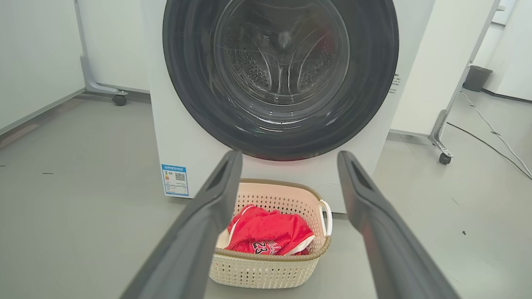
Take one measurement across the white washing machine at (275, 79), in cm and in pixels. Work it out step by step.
True size ≈ 53.8 cm
Endpoints: (150, 79), (406, 79)
Size in the image = 406 - 150 = 256 px
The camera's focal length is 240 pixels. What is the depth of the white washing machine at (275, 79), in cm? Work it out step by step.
Depth = focal length × true size / size in the image = 240 × 53.8 / 256 = 50.4 cm
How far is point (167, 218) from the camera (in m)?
0.604
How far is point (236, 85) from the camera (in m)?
0.505
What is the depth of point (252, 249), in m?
0.484
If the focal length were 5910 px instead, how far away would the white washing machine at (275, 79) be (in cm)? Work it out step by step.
Depth = focal length × true size / size in the image = 5910 × 53.8 / 256 = 1242.0 cm
